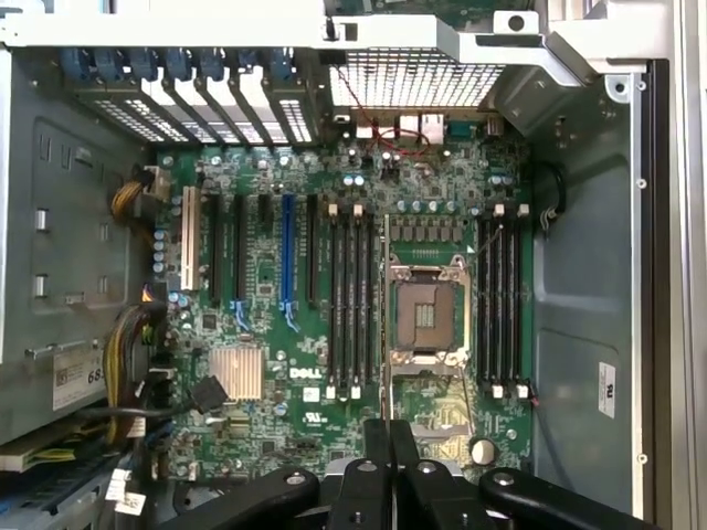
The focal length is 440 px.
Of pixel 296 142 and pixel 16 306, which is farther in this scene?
pixel 296 142

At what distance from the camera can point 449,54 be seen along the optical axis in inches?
9.00

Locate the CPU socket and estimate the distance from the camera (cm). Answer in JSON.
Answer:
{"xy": [429, 316], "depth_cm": 36.8}

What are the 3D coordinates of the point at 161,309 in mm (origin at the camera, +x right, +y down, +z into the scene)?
(-138, 29, 313)

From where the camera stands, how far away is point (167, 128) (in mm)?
333

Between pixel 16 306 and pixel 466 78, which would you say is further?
pixel 466 78

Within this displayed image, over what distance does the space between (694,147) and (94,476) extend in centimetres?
43.1

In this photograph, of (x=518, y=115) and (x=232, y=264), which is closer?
(x=518, y=115)

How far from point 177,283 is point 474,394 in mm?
270

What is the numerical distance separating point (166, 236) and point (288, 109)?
6.29 inches

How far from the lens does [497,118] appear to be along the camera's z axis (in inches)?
13.66

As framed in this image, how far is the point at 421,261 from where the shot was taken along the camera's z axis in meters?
0.370

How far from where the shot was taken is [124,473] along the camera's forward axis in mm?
313

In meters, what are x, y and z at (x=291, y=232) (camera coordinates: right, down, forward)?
(-0.051, -0.031, 0.363)

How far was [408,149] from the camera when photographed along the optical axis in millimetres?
372

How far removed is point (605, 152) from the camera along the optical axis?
259 mm

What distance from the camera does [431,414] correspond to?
0.366 metres

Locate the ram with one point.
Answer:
[387,320]

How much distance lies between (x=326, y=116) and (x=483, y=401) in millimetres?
271
